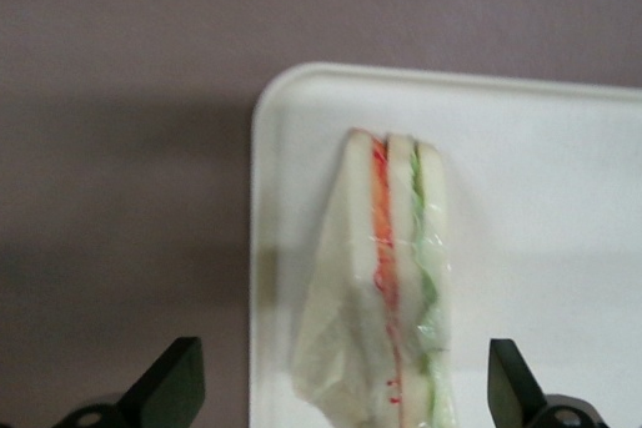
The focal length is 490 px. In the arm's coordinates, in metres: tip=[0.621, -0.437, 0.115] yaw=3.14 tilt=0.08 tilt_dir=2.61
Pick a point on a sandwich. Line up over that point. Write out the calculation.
Sandwich: pixel (400, 295)
Where the gripper would land: (349, 267)
Error right in the image ≈ 0.024 m
Error up in the image ≈ -0.012 m
Image right, in the arm's axes = (cos(yaw), sin(yaw)) = (cos(3.14), sin(3.14)) = (-1.000, 0.002)
Image up, in the arm's axes = (-sin(yaw), cos(yaw)) = (-0.002, -1.000)
Move = error right × image right + error up × image up = 0.024 × (-1.000, 0.002) + (-0.012) × (-0.002, -1.000) = (-0.024, 0.012) m
Goal = tip + move = (0.621, -0.437) + (-0.024, 0.012) = (0.597, -0.425) m
Distance to move = √((-0.024)² + 0.012²) = 0.027 m
Lined up to begin with (within 0.02 m)? 0.027 ≥ 0.02, so no
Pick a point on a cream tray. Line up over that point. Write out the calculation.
Cream tray: pixel (608, 210)
Where the gripper would land: (349, 267)
Error right in the image ≈ 0.147 m
Error up in the image ≈ 0.015 m
Image right, in the arm's axes = (cos(yaw), sin(yaw)) = (cos(3.14), sin(3.14)) = (-1.000, 0.002)
Image up, in the arm's axes = (-sin(yaw), cos(yaw)) = (-0.002, -1.000)
Move = error right × image right + error up × image up = 0.147 × (-1.000, 0.002) + 0.015 × (-0.002, -1.000) = (-0.147, -0.015) m
Goal = tip + move = (0.621, -0.437) + (-0.147, -0.015) = (0.474, -0.452) m
Distance to move = √((-0.147)² + (-0.015)²) = 0.148 m
Lined up to begin with (within 0.02 m)? 0.148 ≥ 0.02, so no
